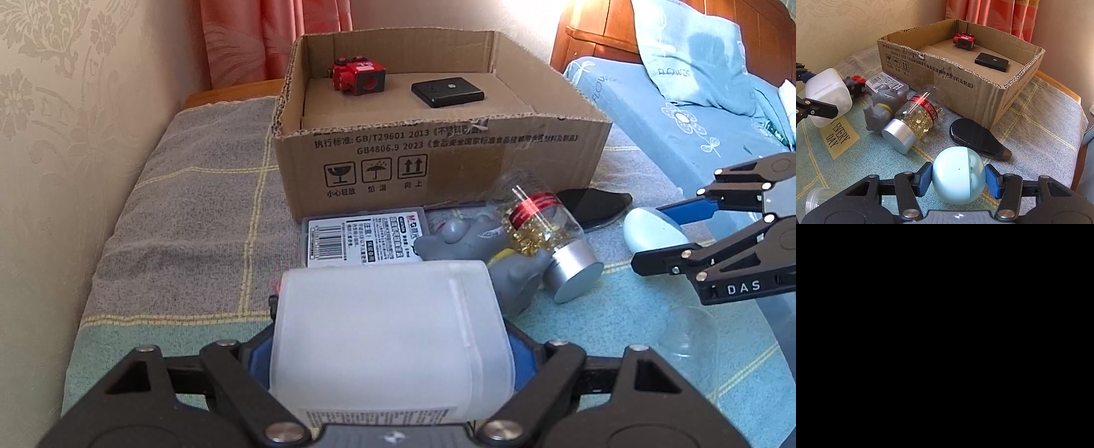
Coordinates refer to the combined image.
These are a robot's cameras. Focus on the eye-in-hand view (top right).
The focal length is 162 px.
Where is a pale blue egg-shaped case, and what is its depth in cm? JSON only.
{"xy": [959, 175], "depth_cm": 12.5}
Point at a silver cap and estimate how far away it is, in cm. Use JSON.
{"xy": [900, 136], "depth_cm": 16.2}
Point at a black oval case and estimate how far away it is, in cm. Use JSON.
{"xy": [975, 136], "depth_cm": 20.3}
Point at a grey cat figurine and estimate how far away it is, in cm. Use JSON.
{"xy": [882, 108], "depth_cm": 18.4}
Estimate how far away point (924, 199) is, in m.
0.16
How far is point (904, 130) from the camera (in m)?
0.17
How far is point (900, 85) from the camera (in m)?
0.26
